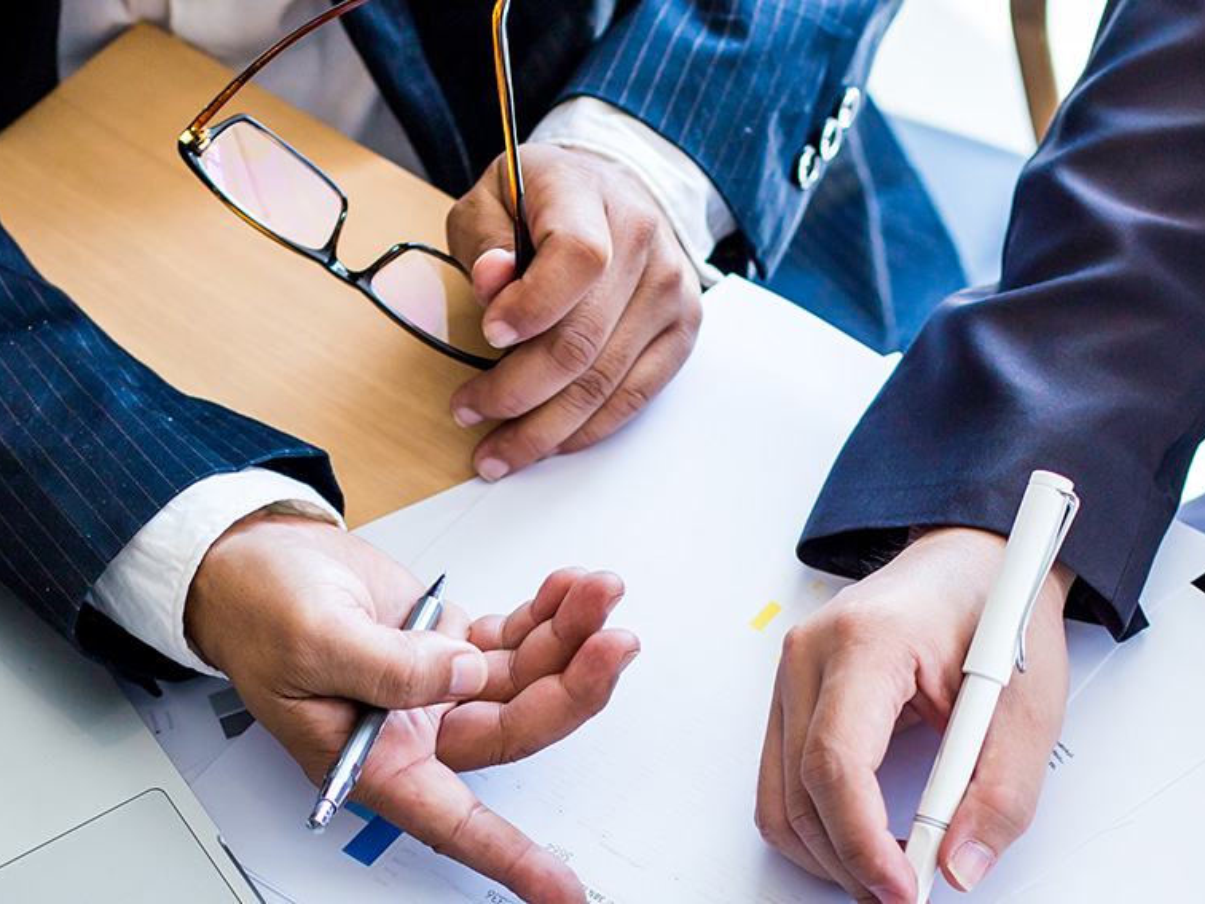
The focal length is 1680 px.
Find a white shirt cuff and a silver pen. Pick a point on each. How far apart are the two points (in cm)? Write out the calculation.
White shirt cuff: pixel (180, 555), depth ≈ 67.3 cm
Silver pen: pixel (367, 726), depth ≈ 62.9 cm
Offset across the image ≈ 10.3 cm
Depth offset = 67.3 − 62.9 = 4.4 cm
Total distance = √(offset across the image² + depth offset²) = √(10.3² + 4.4²) = 11.2 cm
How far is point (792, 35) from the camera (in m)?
0.944
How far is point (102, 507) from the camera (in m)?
0.677
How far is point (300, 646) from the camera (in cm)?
63.2
